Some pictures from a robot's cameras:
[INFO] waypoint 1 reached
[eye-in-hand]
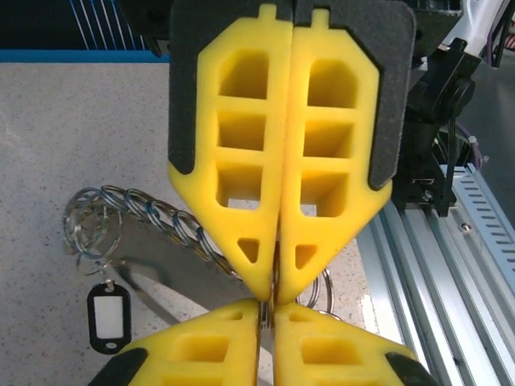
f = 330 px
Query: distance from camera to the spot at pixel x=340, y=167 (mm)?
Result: 74 millimeters
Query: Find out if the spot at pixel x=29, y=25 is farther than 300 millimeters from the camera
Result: Yes
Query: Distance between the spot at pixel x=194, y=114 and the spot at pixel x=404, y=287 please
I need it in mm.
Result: 304 millimeters
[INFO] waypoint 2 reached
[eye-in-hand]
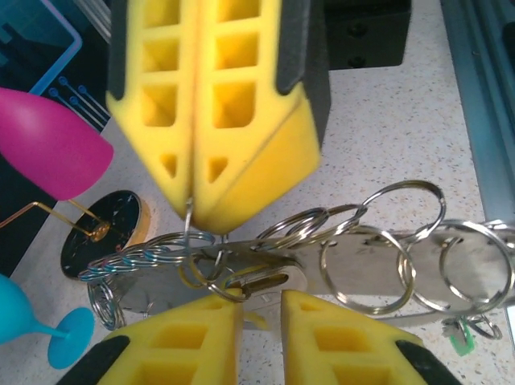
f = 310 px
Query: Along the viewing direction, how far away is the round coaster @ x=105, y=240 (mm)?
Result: 457 millimeters
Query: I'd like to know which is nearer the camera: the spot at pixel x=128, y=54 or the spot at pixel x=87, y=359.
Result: The spot at pixel x=87, y=359
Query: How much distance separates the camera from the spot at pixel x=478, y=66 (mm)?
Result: 385 millimeters
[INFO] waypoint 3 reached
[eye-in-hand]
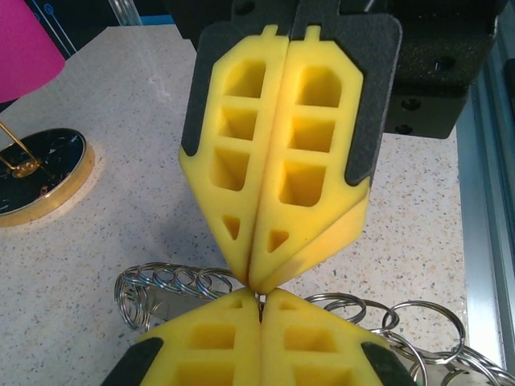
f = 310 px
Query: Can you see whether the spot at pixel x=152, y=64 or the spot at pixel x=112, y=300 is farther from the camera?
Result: The spot at pixel x=152, y=64
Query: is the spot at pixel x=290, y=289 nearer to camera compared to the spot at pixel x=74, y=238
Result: Yes
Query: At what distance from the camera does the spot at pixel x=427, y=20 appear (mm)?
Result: 96 millimeters
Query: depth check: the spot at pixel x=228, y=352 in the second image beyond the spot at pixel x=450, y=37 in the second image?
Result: No
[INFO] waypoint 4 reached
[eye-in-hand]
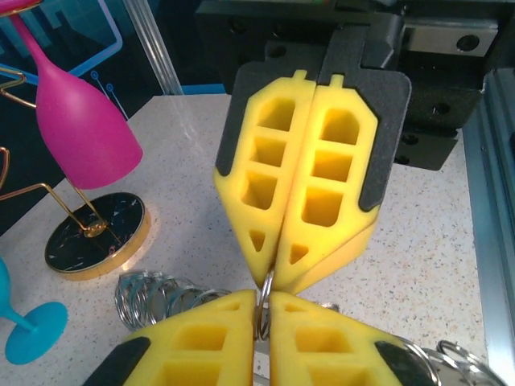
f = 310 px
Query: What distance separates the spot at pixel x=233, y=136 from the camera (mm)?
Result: 99 millimeters
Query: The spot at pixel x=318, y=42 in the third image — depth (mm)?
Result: 75 millimeters
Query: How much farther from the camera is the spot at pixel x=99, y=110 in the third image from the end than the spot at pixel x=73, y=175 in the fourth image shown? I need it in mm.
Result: 415 millimeters
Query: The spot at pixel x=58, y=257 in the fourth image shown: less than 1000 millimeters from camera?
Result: Yes
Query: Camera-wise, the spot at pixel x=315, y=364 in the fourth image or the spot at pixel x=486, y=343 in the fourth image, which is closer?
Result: The spot at pixel x=315, y=364 in the fourth image
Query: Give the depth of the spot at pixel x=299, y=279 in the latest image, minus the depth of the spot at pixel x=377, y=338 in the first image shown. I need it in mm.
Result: 22 millimeters
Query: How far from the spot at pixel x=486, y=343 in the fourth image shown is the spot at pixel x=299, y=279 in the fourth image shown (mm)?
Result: 284 millimeters
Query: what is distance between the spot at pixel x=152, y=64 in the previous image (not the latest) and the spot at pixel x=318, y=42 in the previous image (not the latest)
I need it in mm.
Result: 560 millimeters
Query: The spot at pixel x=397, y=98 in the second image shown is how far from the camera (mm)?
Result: 405 millimeters
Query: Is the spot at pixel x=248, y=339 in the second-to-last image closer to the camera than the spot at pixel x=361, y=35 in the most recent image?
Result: Yes
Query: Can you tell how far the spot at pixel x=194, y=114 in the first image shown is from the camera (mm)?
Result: 73 millimeters
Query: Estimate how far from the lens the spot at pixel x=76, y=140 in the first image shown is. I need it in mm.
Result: 451 millimeters
